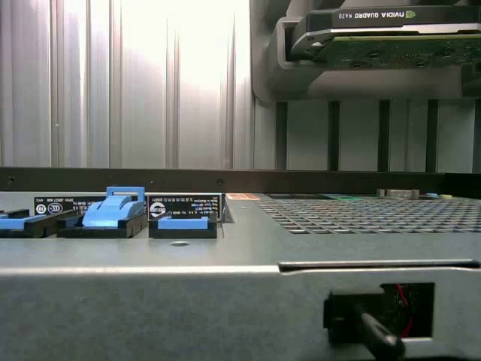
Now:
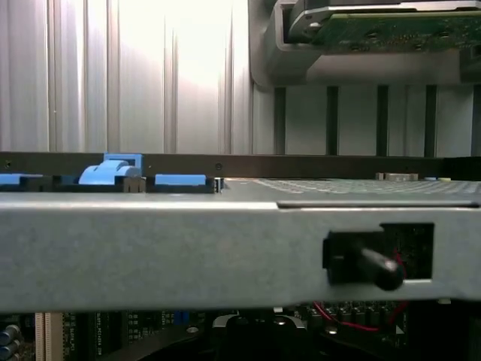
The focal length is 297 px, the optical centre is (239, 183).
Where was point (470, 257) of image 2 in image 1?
moved
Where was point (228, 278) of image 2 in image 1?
moved
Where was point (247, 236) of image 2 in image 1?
moved
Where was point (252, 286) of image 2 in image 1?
moved
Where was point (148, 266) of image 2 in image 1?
moved
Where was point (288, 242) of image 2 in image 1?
moved
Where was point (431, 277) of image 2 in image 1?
on the gripper
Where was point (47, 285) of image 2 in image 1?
on the gripper
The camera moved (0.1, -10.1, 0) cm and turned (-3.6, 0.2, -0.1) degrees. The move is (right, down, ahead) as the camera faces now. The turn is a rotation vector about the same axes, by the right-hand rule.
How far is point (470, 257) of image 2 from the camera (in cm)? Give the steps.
Match in image 1: it moved, so can't triangulate
Depth ≈ 5.2 cm
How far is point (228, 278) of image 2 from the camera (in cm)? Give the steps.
Match in image 1: it moved, so can't triangulate
Depth ≈ 4.7 cm
